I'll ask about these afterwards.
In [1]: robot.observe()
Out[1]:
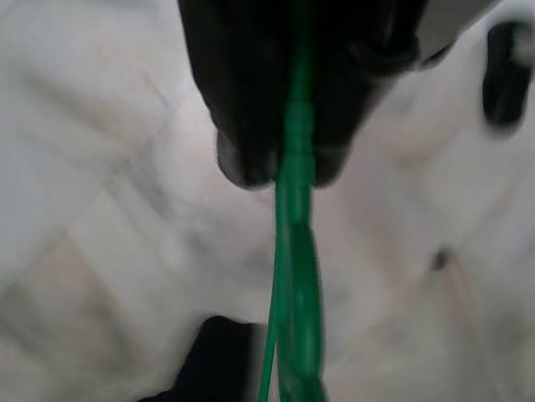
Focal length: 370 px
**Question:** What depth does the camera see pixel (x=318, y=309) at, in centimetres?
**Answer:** 6.7

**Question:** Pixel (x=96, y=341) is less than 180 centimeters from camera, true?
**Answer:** Yep.

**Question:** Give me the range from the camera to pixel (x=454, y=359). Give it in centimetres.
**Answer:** 81.3

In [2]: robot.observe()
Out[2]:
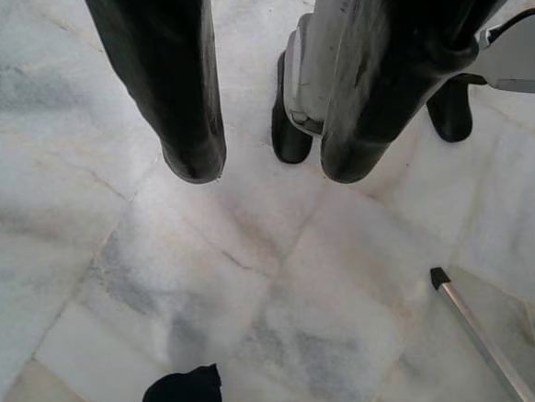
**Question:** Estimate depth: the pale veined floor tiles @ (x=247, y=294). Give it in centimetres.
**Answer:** 62.1

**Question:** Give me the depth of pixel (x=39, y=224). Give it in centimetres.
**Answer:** 58.4

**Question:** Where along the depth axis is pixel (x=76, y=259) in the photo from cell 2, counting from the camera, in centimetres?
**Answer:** 59.1

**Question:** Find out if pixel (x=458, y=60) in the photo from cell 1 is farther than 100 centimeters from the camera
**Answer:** Nope.

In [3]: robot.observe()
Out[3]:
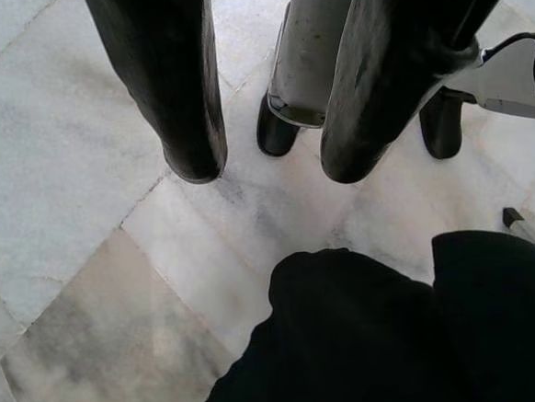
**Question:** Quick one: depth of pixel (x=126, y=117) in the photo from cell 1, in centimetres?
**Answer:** 63.5

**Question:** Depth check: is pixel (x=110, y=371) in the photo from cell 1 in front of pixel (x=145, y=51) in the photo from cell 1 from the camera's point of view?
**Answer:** Nope.

